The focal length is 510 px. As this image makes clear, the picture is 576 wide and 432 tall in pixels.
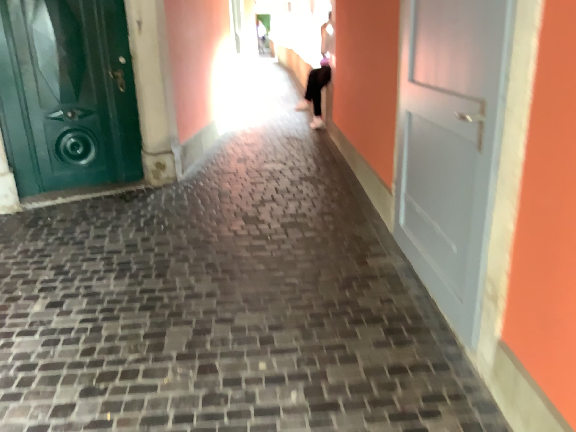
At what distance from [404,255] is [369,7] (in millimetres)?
2150

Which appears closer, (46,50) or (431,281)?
(431,281)

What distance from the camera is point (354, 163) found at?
4.84 m

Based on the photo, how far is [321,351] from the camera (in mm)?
2357

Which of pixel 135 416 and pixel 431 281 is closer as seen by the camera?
pixel 135 416

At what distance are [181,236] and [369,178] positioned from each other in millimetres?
1645

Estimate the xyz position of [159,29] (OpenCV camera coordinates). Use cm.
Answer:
(-107, -156, 430)

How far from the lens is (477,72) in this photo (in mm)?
2066

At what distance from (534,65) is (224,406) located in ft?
5.42

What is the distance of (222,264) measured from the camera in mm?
3208

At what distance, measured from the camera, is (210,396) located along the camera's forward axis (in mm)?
2068

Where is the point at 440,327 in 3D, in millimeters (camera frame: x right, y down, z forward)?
(742, 540, 2500)

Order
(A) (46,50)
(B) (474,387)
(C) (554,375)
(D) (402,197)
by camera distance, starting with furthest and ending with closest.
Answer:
1. (A) (46,50)
2. (D) (402,197)
3. (B) (474,387)
4. (C) (554,375)

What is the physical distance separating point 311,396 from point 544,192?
116cm

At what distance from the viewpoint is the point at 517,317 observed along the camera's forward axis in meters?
1.86

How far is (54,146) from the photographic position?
14.4 feet

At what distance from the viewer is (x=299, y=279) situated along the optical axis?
118 inches

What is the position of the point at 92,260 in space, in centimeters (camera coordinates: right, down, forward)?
(-126, 28, 330)

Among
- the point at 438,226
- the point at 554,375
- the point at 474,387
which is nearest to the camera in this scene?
the point at 554,375

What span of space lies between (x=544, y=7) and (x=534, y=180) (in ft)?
1.75

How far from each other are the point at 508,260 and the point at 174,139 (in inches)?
136

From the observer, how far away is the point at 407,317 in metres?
2.60

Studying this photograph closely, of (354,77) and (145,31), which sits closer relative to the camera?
(145,31)
